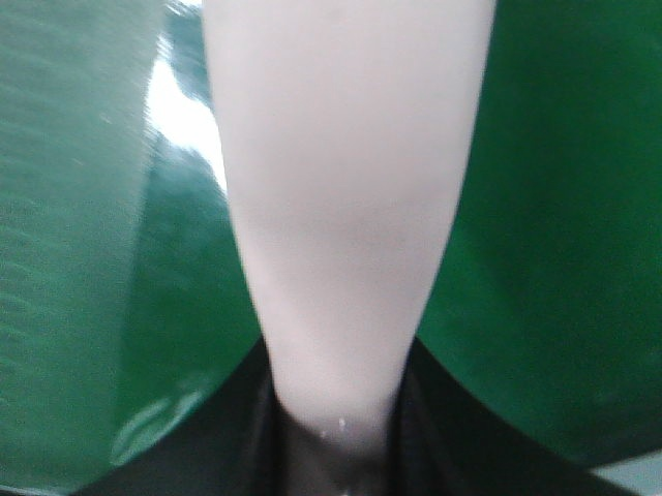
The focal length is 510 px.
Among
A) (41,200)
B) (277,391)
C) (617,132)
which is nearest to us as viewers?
(277,391)

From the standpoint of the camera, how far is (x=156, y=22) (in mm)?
278

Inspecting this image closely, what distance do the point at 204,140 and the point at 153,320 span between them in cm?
11.0

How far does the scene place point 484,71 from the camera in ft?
0.899

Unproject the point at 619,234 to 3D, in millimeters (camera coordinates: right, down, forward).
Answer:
(155, 2, 278)

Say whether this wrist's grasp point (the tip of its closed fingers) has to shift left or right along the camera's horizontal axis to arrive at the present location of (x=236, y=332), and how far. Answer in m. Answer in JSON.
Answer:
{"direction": "left", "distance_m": 0.055}

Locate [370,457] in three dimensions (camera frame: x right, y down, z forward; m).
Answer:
(0.007, 0.042, 0.094)

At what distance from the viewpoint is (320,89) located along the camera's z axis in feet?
0.231

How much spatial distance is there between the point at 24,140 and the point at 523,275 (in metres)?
0.289

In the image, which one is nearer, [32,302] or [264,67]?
[264,67]

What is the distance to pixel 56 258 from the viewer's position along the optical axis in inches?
11.72

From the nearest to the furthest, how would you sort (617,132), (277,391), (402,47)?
(402,47), (277,391), (617,132)

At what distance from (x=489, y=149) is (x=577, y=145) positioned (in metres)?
0.045

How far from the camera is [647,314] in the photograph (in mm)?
281

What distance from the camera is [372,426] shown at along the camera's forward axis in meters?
0.101

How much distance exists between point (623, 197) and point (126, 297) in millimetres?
281

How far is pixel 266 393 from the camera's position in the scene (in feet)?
0.286

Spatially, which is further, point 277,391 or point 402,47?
point 277,391

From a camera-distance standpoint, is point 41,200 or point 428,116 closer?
point 428,116

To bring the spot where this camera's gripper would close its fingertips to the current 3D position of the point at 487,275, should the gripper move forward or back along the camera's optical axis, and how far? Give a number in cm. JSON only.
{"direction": "forward", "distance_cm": 16.4}

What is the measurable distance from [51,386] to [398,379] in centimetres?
28.9

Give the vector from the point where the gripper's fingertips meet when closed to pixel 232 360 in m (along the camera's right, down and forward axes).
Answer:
(-0.058, 0.046, 0.180)

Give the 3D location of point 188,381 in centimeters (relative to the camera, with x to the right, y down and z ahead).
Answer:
(-8.4, 9.0, 30.4)

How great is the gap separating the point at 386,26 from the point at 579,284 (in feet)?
0.845

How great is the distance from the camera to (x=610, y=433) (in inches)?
11.42

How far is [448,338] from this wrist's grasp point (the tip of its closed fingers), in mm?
184

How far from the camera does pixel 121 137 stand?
288 mm
